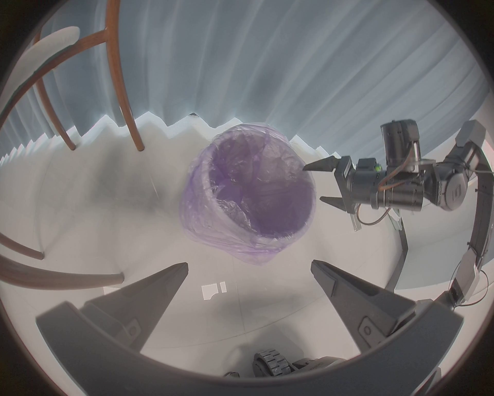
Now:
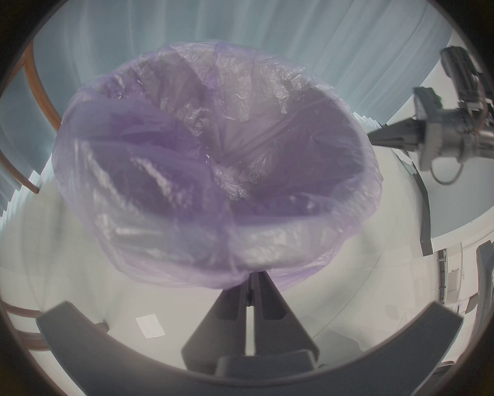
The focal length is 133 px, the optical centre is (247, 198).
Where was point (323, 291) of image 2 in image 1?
[282, 291]
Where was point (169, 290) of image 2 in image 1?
[186, 260]
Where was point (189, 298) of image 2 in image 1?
[198, 268]
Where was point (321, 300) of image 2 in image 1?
[280, 297]
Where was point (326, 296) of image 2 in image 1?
[283, 296]
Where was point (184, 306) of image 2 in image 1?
[192, 273]
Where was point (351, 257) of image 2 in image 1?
[309, 276]
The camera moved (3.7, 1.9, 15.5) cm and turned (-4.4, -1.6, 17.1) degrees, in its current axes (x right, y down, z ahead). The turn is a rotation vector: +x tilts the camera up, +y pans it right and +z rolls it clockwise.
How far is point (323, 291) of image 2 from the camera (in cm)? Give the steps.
In image 1: (282, 291)
Lens distortion: too large to triangulate
Depth by eye ≈ 24.1 cm
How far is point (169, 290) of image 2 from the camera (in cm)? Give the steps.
In image 1: (186, 260)
Lens distortion: too large to triangulate
Depth by eye ≈ 19.1 cm
